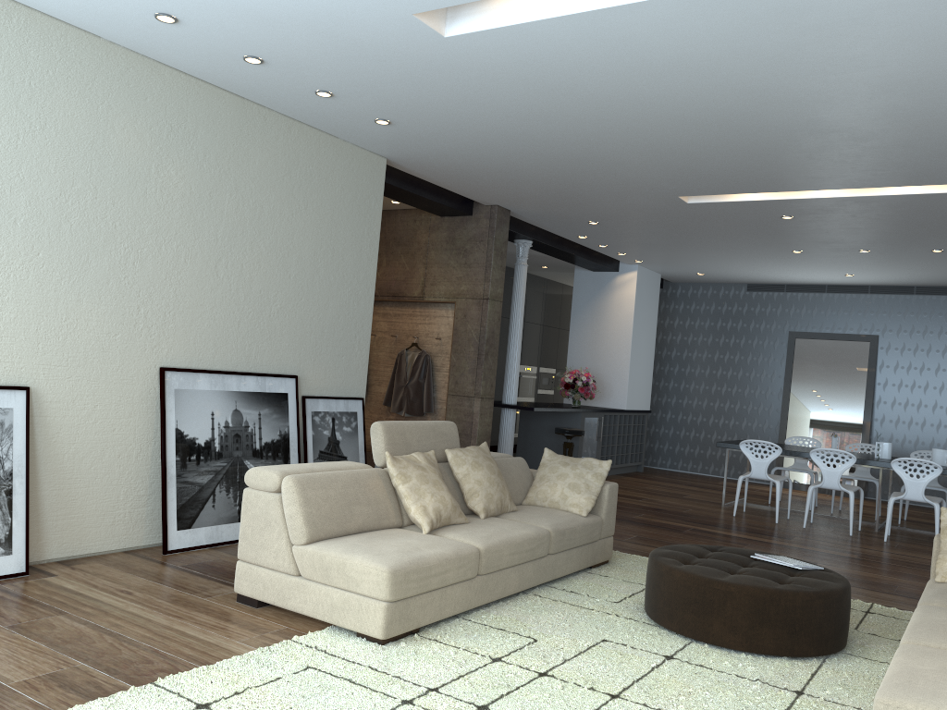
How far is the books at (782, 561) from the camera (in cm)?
456.7
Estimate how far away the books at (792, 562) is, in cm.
457.7
